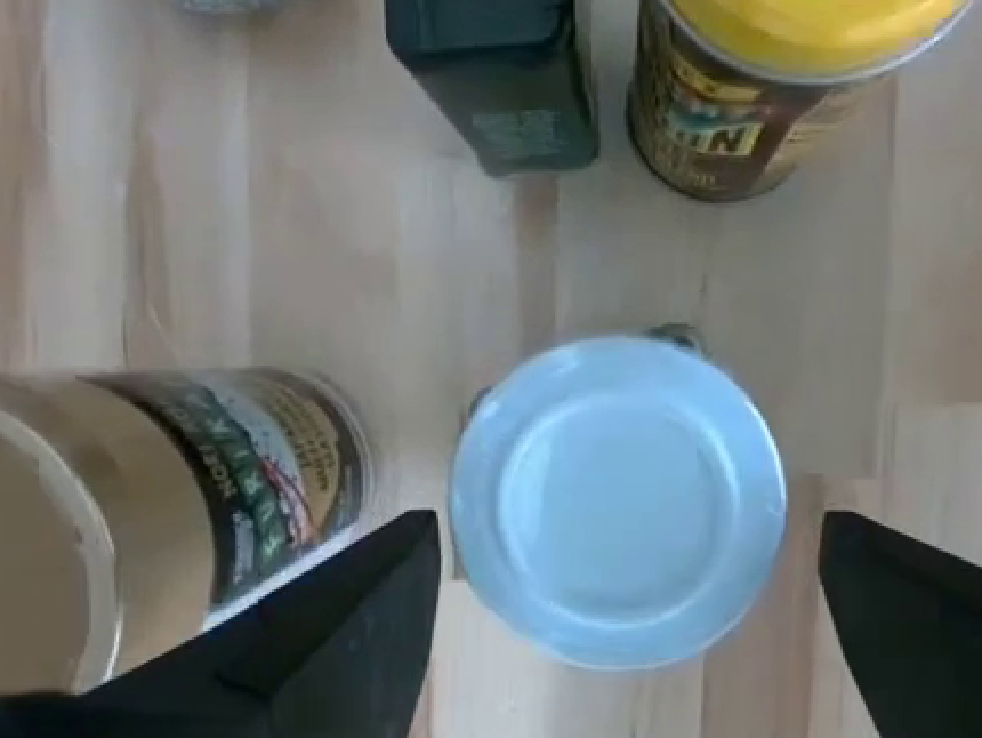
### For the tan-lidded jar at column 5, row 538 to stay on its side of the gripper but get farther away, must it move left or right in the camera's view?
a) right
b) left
b

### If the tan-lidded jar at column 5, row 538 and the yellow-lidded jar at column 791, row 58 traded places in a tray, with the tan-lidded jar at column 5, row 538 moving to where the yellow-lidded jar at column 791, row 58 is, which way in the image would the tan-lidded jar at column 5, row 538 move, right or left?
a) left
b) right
b

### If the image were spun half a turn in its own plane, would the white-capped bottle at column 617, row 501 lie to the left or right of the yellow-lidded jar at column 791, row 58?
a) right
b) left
a

